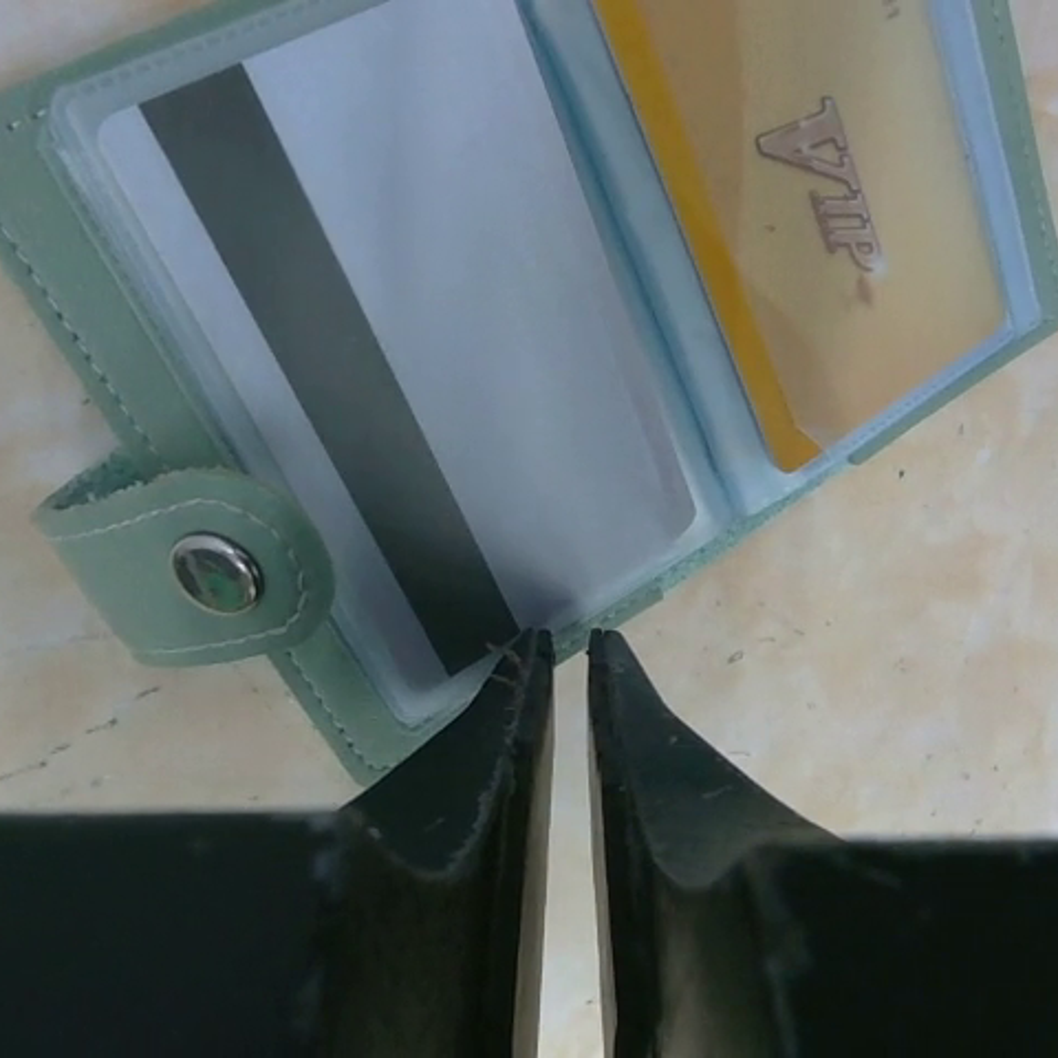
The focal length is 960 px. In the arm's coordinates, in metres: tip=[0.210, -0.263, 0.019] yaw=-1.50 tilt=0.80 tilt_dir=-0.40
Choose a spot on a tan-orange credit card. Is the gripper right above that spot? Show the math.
Tan-orange credit card: at (790, 89)
Spot straight below the gripper: (546, 638)
Gap right in the image ≈ 0.033 m
Gap up in the image ≈ 0.085 m
Image right, in the arm's axes = (cos(yaw), sin(yaw)) = (cos(-1.50), sin(-1.50)) = (0.071, -0.997)
Image up, in the arm's axes = (-sin(yaw), cos(yaw)) = (0.997, 0.071)
Move = gap right · image right + gap up · image up = 0.033 · (0.071, -0.997) + 0.085 · (0.997, 0.071) = (0.087, -0.027) m
Goal = tip + move = (0.210, -0.263) + (0.087, -0.027) = (0.297, -0.290) m
Distance to move = √(0.087² + (-0.027)²) = 0.091 m
Lined up (within 0.02 m)? 0.091 ≥ 0.02, so no
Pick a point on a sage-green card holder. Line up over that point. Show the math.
Sage-green card holder: at (322, 203)
Spot straight below the gripper: (546, 638)
Gap right in the image ≈ -0.037 m
Gap up in the image ≈ 0.064 m
Image right, in the arm's axes = (cos(yaw), sin(yaw)) = (cos(-1.50), sin(-1.50)) = (0.071, -0.997)
Image up, in the arm's axes = (-sin(yaw), cos(yaw)) = (0.997, 0.071)
Move = gap right · image right + gap up · image up = -0.037 · (0.071, -0.997) + 0.064 · (0.997, 0.071) = (0.061, 0.041) m
Goal = tip + move = (0.210, -0.263) + (0.061, 0.041) = (0.271, -0.222) m
Distance to move = √(0.061² + 0.041²) = 0.073 m
Lined up before moving (within 0.02 m)? 0.073 ≥ 0.02, so no
